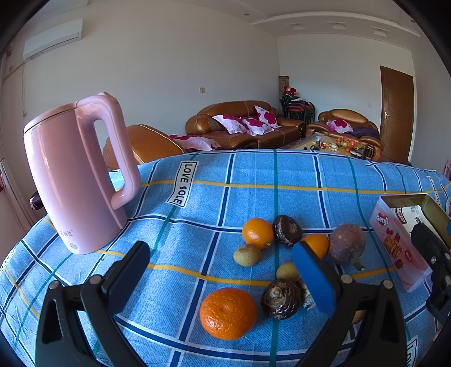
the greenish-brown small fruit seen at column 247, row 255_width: 2.7 centimeters.
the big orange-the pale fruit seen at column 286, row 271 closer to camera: The big orange.
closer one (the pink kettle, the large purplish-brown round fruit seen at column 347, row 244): The large purplish-brown round fruit.
